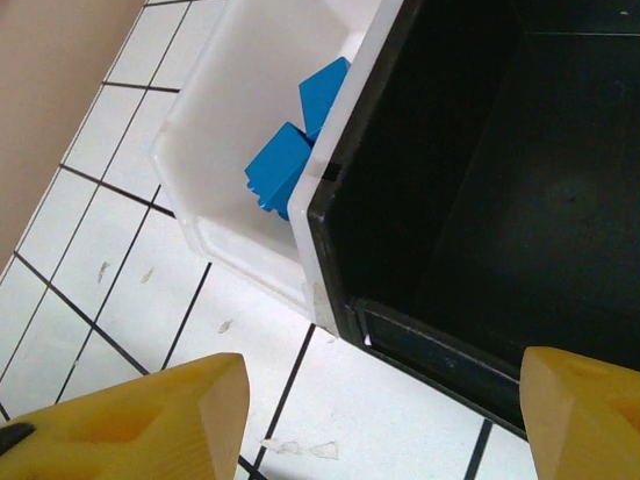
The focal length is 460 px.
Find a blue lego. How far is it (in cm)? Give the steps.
Pixel: (274, 171)
Opposite edges: (262, 207), (290, 123)
Size in pixels = √((290 - 262)² + (207 - 123)²) = 89 px
Actual size ≈ 4.9 cm
Distance from the camera = focal length × actual size / size in pixels = 460 × 4.9 / 89 = 25.3 cm
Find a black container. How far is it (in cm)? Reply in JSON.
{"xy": [530, 188], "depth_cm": 19.7}
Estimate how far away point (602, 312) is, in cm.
16.7
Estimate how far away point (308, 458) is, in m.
0.215
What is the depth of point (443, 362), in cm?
15.6
